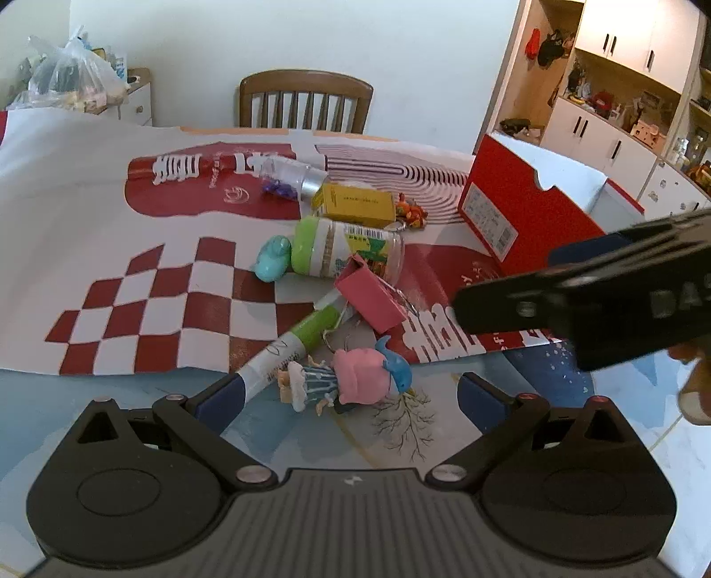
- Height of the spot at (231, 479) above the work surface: 11.0 centimetres
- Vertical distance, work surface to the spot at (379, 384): 2.4 centimetres
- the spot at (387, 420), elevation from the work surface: 0.0 centimetres
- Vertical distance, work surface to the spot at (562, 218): 9.0 centimetres
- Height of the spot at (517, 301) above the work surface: 11.9 centimetres
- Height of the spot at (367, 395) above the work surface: 2.1 centimetres
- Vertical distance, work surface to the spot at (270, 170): 2.9 centimetres
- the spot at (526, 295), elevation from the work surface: 12.3 centimetres
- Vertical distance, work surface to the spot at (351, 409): 0.0 centimetres
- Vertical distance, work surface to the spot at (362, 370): 2.7 centimetres
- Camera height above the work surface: 18.0 centimetres
